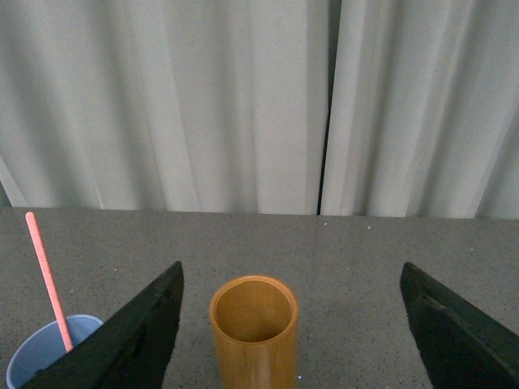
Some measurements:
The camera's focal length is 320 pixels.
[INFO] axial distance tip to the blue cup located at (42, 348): 107mm
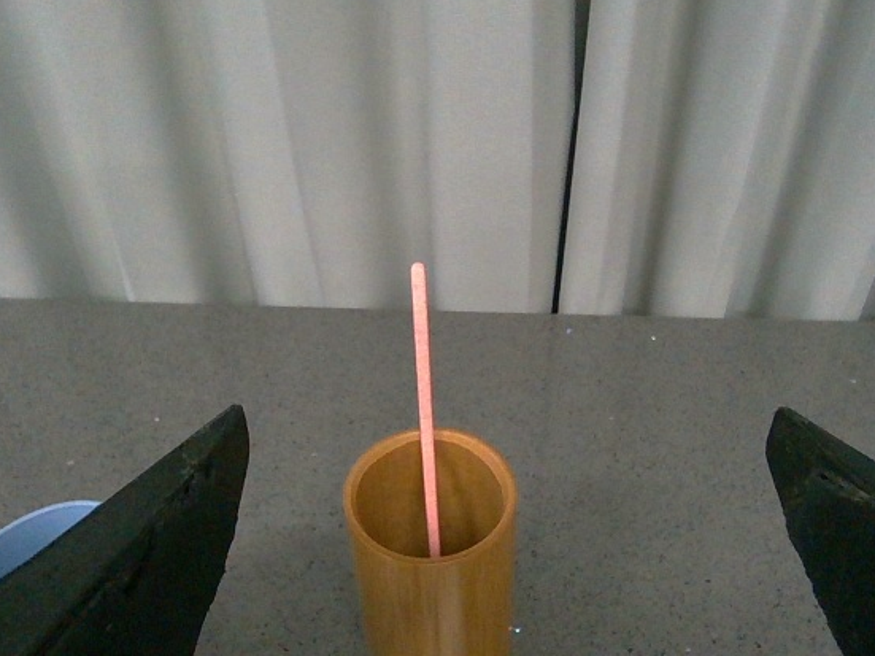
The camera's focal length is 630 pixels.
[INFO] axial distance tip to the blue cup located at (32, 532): 118mm
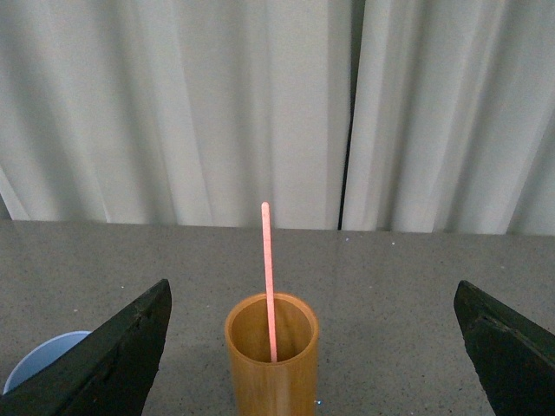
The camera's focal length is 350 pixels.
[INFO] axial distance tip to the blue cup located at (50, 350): 118mm
